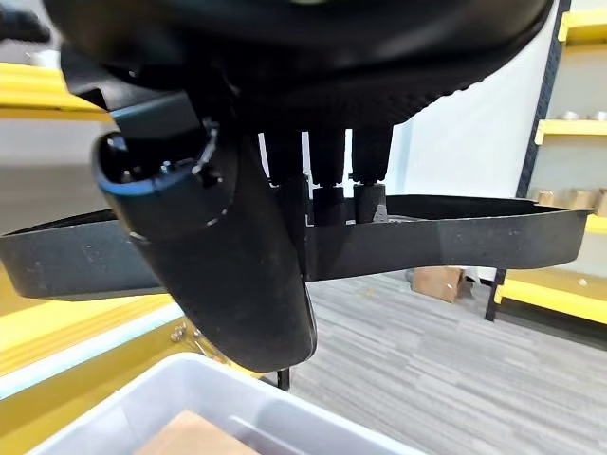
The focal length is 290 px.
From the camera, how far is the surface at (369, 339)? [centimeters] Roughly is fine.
137 cm
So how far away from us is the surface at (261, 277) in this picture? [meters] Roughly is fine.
0.07 m
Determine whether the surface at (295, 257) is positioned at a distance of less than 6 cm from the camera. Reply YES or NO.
NO
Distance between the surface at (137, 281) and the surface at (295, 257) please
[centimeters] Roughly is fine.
7 cm
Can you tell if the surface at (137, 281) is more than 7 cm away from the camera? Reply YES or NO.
YES
